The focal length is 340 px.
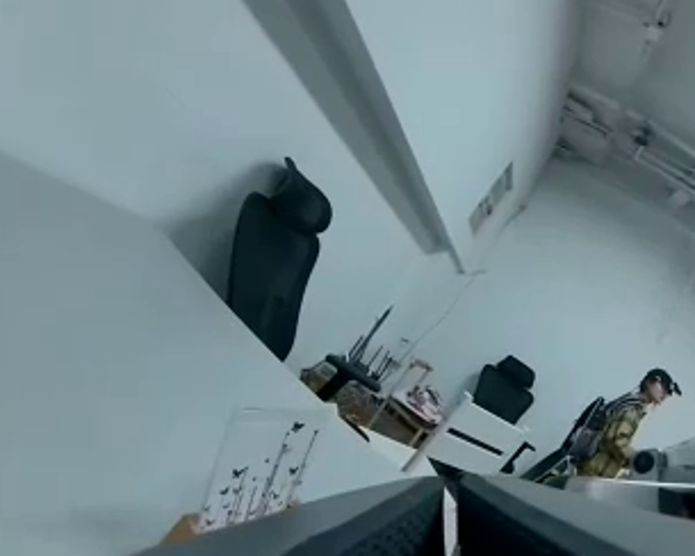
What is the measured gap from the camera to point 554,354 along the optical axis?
88.45 inches

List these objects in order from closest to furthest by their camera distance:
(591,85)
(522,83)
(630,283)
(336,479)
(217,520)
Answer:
(217,520) → (336,479) → (522,83) → (591,85) → (630,283)

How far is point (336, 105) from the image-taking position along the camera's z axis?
1071 millimetres

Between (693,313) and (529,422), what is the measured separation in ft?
5.45

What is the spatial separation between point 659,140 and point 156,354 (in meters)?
2.90

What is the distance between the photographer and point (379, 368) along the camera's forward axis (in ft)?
7.18

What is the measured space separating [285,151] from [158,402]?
0.86 meters

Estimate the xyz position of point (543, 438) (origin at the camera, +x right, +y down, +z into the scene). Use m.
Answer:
(1.437, 1.229, 2.123)

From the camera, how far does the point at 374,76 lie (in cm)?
93.9

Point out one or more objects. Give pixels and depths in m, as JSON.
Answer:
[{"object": "card", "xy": [256, 468], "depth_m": 0.201}]

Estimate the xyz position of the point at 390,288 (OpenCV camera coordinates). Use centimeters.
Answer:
(26.1, 6.1, 211.8)

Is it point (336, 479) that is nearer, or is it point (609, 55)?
point (336, 479)

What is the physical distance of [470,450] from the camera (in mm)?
921

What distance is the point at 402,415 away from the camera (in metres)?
2.02

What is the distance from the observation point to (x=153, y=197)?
33.74 inches

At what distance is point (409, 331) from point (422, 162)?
5.019 feet

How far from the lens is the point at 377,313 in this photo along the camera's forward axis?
7.119ft

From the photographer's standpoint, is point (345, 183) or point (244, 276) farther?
point (345, 183)
